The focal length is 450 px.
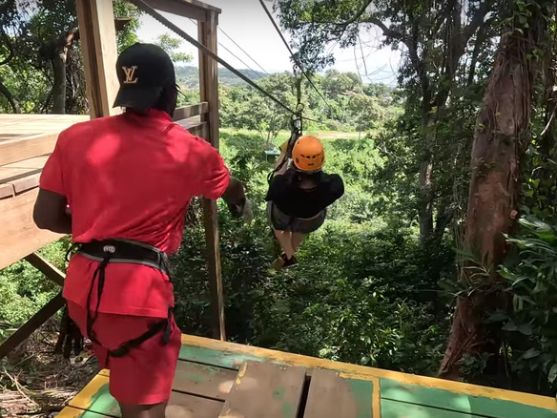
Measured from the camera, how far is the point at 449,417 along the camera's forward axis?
6.96 ft

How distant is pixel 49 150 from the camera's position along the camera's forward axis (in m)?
2.54

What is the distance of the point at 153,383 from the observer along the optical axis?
163cm

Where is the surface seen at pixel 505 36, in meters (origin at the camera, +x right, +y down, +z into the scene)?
(1.75, -1.33, 3.49)

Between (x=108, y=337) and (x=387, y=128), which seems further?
(x=387, y=128)

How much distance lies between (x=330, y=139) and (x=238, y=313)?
20.2 metres

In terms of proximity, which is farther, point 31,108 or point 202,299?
point 31,108

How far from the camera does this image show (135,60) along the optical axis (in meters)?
1.56

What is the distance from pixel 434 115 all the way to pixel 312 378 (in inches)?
205

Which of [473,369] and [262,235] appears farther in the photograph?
[262,235]

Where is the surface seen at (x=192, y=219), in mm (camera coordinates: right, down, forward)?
(-1385, 176, 7301)

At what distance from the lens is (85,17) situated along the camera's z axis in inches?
88.7

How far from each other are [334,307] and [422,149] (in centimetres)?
334

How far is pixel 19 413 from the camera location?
437 cm

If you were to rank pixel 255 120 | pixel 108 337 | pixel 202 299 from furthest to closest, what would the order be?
pixel 255 120
pixel 202 299
pixel 108 337

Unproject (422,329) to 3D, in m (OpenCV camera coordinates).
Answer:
(1.93, 1.61, 6.03)

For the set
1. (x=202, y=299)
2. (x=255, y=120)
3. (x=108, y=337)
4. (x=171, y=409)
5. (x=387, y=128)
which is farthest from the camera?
(x=255, y=120)

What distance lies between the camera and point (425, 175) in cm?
933

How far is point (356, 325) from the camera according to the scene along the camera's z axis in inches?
207

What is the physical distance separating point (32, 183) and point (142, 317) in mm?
1198

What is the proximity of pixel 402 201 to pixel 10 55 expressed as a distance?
363 inches

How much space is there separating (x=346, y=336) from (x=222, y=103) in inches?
846

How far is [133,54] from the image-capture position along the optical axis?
156 centimetres
